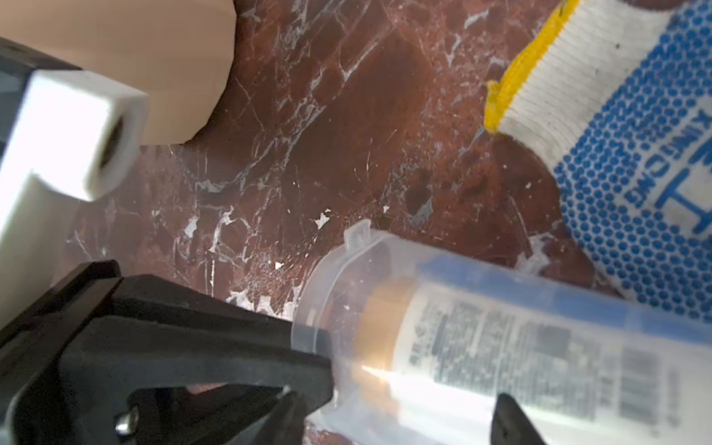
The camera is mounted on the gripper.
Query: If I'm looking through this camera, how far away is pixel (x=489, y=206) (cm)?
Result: 20.5 cm from the camera.
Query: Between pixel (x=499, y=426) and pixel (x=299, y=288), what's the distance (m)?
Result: The distance is about 0.211 m.
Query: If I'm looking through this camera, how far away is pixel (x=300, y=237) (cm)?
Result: Estimated at 29.1 cm.
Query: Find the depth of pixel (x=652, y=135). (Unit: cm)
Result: I'd say 15.4 cm.
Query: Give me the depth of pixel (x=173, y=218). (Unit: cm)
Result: Close to 40.1 cm.
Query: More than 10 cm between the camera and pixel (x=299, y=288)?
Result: yes
